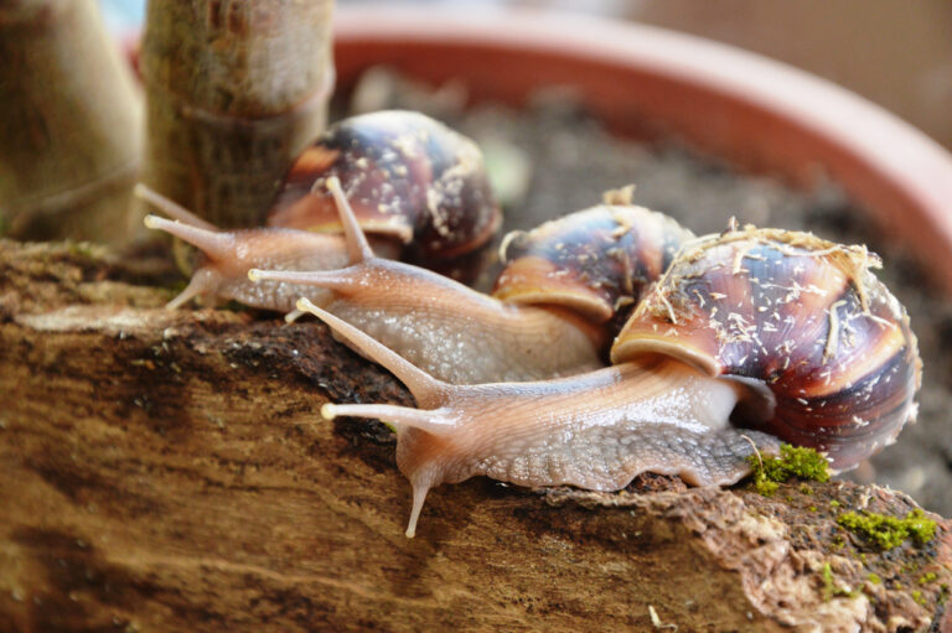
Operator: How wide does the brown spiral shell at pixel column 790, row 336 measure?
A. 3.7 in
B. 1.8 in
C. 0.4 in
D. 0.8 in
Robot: B. 1.8 in
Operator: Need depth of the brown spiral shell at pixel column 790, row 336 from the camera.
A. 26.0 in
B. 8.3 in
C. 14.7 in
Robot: B. 8.3 in
